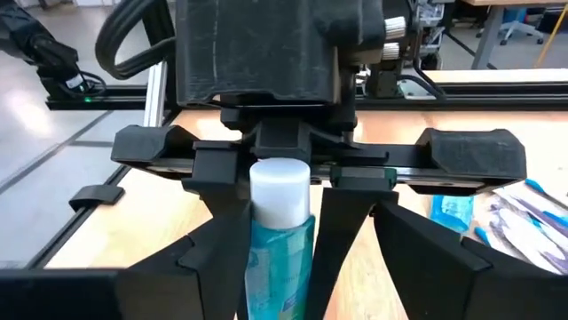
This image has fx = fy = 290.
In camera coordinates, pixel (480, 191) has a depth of 12.5 cm.
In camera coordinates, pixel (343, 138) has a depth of 12.6 cm.
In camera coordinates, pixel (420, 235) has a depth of 7.5 cm.
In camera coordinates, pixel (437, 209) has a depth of 28.4 cm.
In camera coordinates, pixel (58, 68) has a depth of 52.2 cm.
